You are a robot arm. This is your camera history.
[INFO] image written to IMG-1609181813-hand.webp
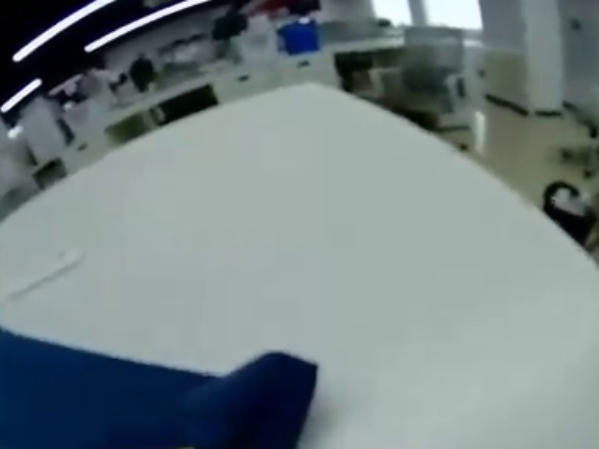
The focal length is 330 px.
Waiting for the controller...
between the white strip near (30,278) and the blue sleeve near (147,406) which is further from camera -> the white strip
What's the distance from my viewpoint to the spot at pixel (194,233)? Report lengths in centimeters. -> 30.5 cm
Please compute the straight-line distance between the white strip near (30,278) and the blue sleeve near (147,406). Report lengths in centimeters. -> 34.6 cm
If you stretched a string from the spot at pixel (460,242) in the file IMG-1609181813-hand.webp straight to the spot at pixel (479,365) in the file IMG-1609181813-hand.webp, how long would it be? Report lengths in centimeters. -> 10.1 cm
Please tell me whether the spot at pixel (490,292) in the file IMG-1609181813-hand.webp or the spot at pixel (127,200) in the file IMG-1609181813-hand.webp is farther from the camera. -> the spot at pixel (127,200) in the file IMG-1609181813-hand.webp
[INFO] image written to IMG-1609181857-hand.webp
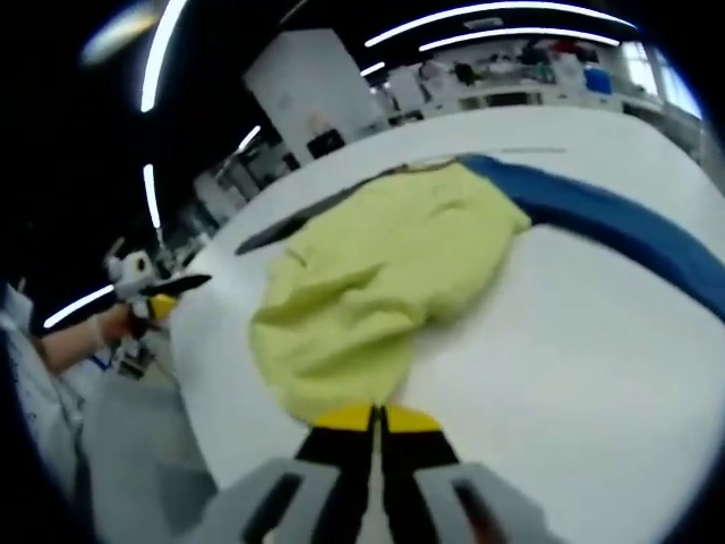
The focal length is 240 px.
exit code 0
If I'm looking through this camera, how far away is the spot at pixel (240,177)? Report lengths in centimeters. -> 439.1 cm
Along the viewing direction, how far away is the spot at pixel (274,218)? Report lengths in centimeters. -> 62.5 cm
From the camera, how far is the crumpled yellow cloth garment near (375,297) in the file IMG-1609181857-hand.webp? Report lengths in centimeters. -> 17.3 cm
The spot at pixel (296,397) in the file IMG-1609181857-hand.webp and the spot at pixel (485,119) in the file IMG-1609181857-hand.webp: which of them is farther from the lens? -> the spot at pixel (485,119) in the file IMG-1609181857-hand.webp
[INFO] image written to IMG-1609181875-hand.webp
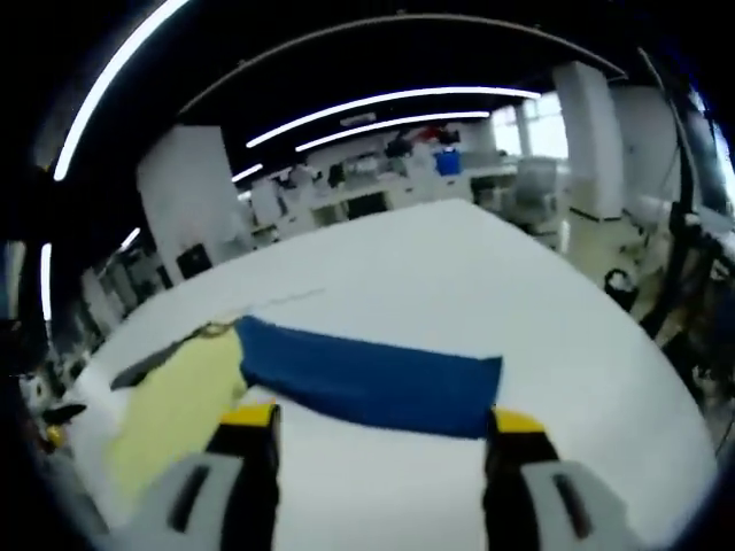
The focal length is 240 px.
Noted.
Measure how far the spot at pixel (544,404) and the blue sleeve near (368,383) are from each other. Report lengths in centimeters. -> 17.5 cm
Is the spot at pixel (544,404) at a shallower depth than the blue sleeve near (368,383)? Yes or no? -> yes
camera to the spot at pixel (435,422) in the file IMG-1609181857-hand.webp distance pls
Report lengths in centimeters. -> 8.8 cm
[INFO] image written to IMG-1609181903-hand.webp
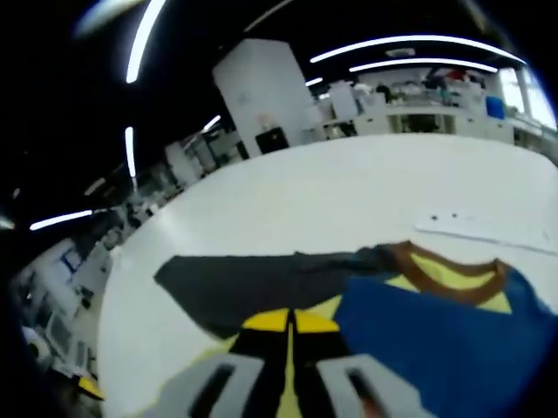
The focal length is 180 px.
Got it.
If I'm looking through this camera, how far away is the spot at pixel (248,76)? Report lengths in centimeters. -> 194.8 cm
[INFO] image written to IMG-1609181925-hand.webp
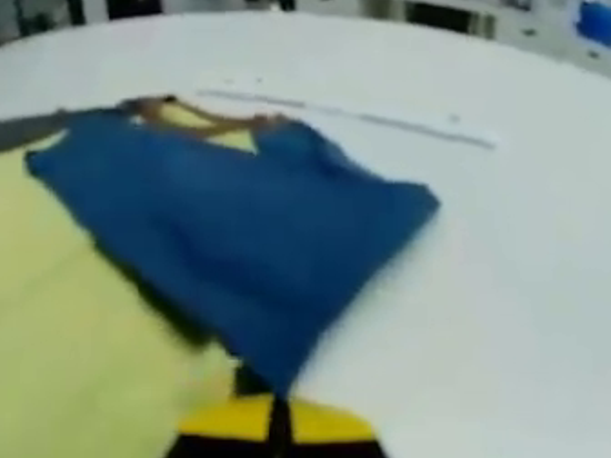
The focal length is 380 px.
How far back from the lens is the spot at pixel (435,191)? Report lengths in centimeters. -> 23.1 cm
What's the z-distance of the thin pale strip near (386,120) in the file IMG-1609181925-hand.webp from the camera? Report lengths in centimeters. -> 31.7 cm
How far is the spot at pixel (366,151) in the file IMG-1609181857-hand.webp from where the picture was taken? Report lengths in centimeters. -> 74.3 cm
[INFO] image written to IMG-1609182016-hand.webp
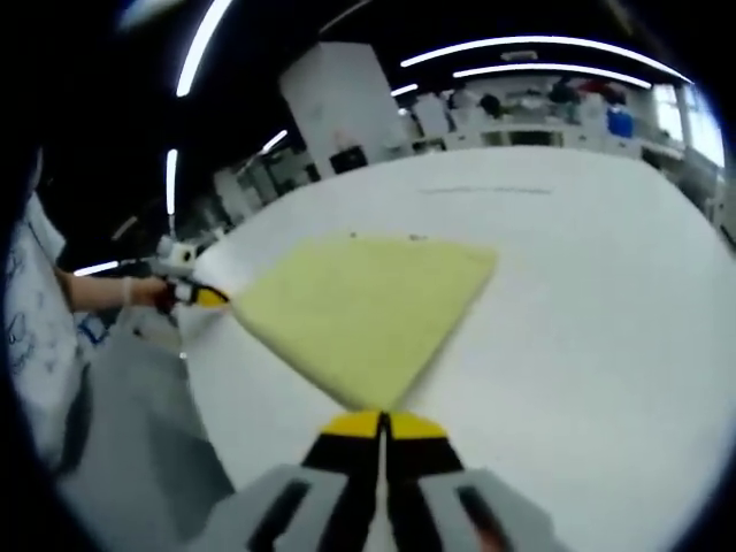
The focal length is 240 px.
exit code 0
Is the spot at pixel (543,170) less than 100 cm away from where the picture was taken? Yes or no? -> yes
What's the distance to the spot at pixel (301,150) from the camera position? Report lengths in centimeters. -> 305.3 cm
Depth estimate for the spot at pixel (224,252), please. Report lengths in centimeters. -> 89.0 cm
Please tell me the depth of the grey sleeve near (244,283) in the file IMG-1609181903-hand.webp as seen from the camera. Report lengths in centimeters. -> 23.2 cm
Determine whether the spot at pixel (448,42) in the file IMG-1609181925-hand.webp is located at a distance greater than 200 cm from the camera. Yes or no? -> no
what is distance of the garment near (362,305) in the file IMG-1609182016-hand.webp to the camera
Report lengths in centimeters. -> 25.6 cm
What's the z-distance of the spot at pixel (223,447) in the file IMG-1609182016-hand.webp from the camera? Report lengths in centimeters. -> 16.2 cm
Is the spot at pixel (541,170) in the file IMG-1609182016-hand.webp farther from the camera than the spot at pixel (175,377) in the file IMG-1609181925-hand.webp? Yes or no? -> yes
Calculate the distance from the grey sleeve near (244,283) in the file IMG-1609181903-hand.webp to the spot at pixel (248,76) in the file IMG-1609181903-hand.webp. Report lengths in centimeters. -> 286.1 cm
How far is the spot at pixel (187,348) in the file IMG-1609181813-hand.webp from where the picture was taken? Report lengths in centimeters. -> 18.6 cm
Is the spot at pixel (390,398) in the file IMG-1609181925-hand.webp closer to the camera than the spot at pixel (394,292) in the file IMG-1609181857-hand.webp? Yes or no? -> yes
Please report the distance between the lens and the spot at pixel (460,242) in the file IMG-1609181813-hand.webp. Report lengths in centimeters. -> 21.9 cm
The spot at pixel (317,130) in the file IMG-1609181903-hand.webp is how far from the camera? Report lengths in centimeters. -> 242.2 cm
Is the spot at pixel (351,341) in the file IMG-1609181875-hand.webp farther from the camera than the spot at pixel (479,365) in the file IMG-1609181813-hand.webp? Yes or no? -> yes
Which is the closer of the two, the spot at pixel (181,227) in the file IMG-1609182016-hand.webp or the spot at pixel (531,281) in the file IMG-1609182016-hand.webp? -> the spot at pixel (531,281) in the file IMG-1609182016-hand.webp
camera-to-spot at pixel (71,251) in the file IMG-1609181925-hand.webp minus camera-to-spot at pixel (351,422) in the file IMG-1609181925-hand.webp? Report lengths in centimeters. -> 8.5 cm
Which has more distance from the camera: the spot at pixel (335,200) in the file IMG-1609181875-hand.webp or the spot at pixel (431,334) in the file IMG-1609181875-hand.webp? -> the spot at pixel (335,200) in the file IMG-1609181875-hand.webp
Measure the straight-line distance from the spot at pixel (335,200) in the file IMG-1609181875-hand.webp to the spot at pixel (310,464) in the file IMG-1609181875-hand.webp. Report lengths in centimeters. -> 252.8 cm
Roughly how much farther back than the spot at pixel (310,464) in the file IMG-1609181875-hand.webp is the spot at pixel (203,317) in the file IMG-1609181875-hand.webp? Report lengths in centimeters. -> 35.7 cm
